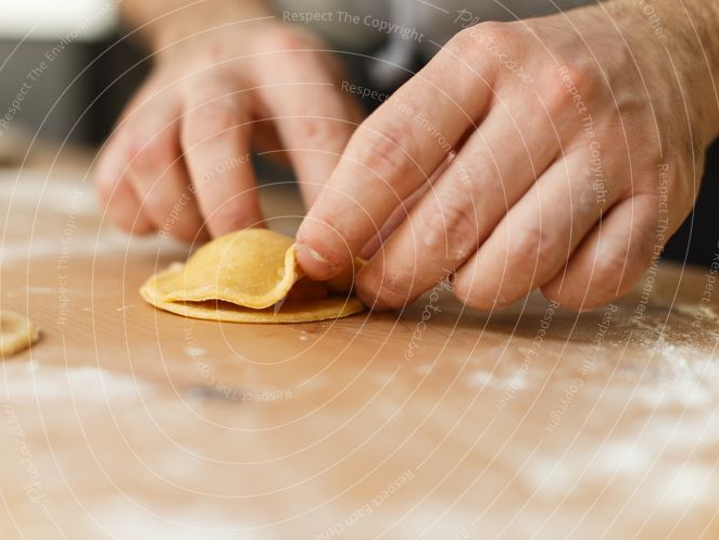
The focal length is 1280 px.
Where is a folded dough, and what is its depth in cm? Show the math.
Position in the image: (249, 283)
Edges: (151, 278), (364, 306)
Span in the image = sqrt((364 - 151)**2 + (306 - 278)**2) = 215 px
Physical span ~ 7.2 cm
Depth = focal length * physical span / span in the image = 1280 * 7.2 / 215 = 42.9 cm
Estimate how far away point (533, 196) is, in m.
0.395
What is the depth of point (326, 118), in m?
0.491
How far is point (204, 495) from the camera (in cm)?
31.0
